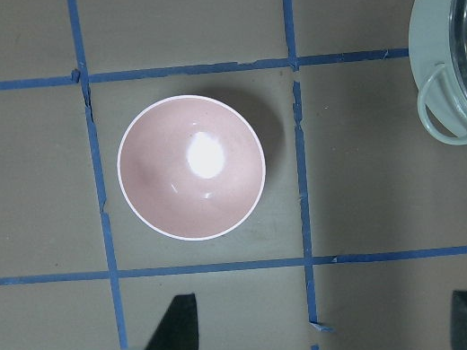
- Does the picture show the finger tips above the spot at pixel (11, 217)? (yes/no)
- no
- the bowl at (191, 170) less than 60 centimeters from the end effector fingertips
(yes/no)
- yes
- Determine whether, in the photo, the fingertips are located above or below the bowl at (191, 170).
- below
